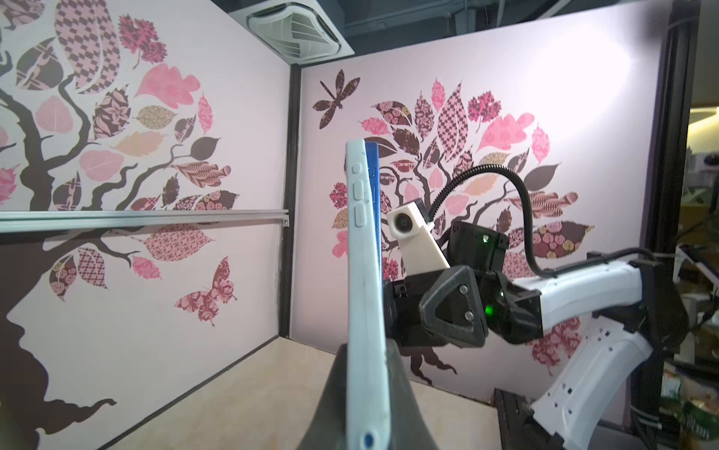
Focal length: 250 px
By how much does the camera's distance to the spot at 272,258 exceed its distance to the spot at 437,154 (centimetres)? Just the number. 18.1
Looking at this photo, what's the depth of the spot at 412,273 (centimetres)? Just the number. 29.3
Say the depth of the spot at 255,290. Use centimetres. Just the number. 88.3
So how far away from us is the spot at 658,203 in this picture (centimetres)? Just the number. 55.3
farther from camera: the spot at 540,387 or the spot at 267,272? spot at 267,272
